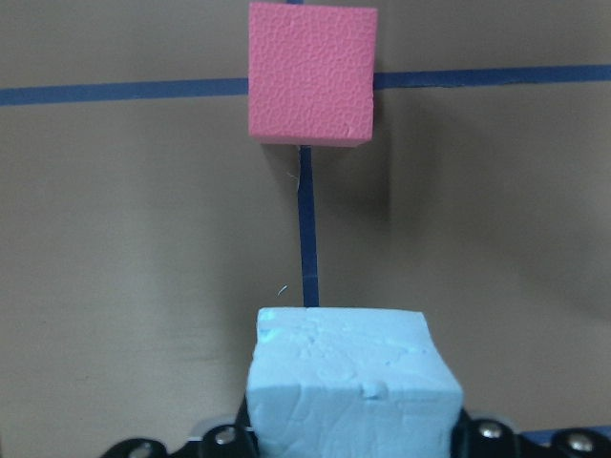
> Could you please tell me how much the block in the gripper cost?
Sorry, the photo can't show its price.
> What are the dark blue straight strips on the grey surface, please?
They look like lines of tape.
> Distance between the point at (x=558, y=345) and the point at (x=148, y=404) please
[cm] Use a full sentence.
The straight-line distance between the point at (x=558, y=345) and the point at (x=148, y=404) is 27.2 cm.
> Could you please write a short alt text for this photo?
A gripper holds a block above a grey surface marked with lines, with another block nearby.
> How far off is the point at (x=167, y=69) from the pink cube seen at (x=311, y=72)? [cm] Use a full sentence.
The distance from the pink cube seen at (x=311, y=72) to the point at (x=167, y=69) is 10.3 cm.
